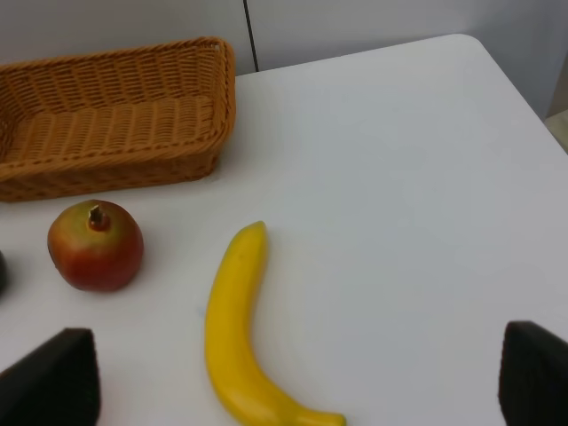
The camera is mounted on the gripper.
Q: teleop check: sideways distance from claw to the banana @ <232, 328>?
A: Maybe 40 mm left.
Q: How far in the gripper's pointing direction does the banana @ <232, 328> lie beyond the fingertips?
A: Roughly 233 mm.
